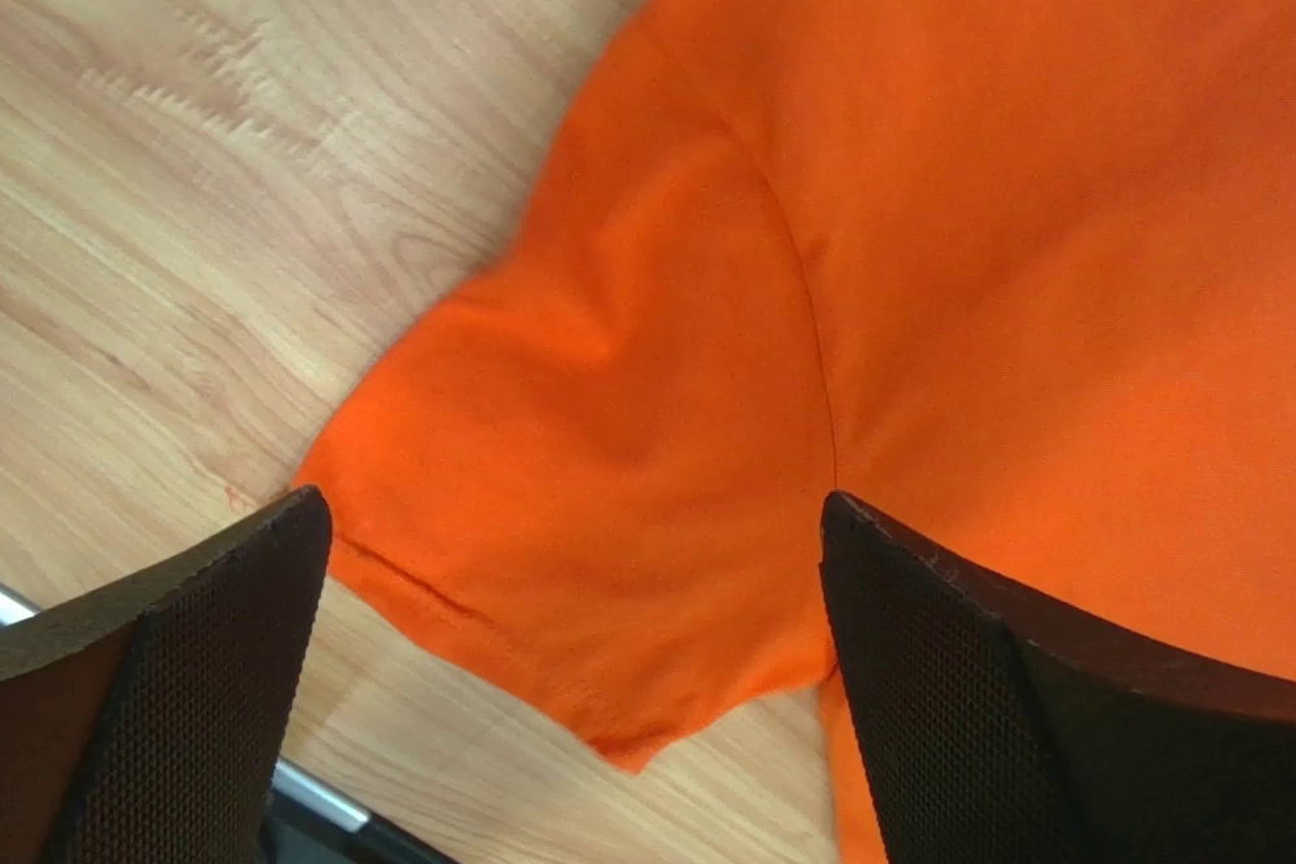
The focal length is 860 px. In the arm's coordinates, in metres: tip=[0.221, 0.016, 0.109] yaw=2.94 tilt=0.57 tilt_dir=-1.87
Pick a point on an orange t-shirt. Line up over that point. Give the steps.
Orange t-shirt: pixel (954, 261)
Where the gripper would land: (553, 359)
Offset right in the picture: about 0.113 m
Offset up in the picture: about 0.029 m
Picture right, in the arm's axes = (cos(yaw), sin(yaw)) = (cos(2.94), sin(2.94)) = (-0.980, 0.200)
Picture up, in the arm's axes = (-sin(yaw), cos(yaw)) = (-0.200, -0.980)
Move = offset right * picture right + offset up * picture up = 0.113 * (-0.980, 0.200) + 0.029 * (-0.200, -0.980) = (-0.117, -0.006) m
Goal = tip + move = (0.221, 0.016) + (-0.117, -0.006) = (0.104, 0.010) m
Distance to move = sqrt((-0.117)^2 + (-0.006)^2) = 0.117 m
Lined up before moving (within 0.02 m)? 0.117 >= 0.02, so no
